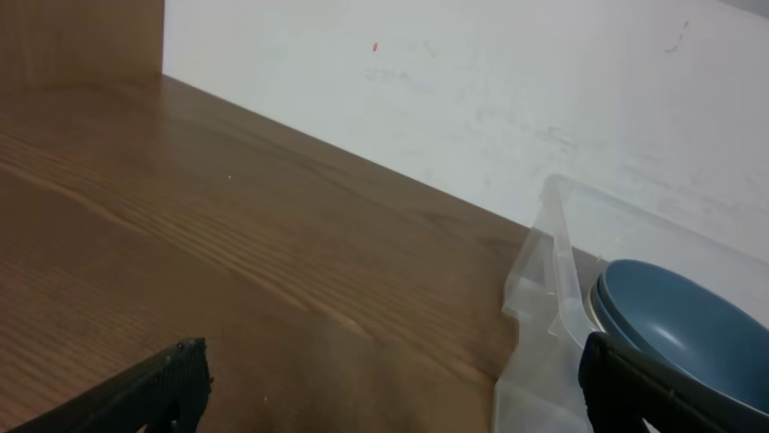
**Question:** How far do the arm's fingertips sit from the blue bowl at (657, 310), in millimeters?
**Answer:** About 392 millimeters

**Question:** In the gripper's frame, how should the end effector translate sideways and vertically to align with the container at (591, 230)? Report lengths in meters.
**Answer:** 0.225 meters right, 0.129 meters down

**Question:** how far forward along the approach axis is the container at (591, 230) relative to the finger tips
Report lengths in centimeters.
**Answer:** About 30.8 centimeters

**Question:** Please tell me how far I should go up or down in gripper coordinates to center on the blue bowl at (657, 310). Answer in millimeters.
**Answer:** 176 millimeters down

